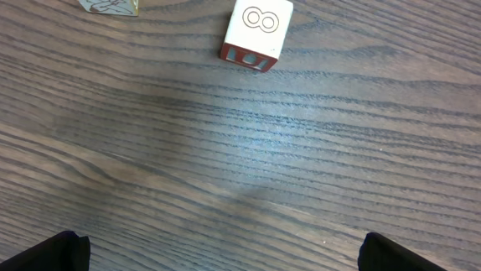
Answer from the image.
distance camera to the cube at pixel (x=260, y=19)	5.5 inches.
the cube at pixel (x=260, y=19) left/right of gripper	Right.
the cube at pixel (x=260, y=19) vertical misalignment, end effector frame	Up: 2.8 inches.
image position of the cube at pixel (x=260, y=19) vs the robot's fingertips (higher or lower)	Higher.
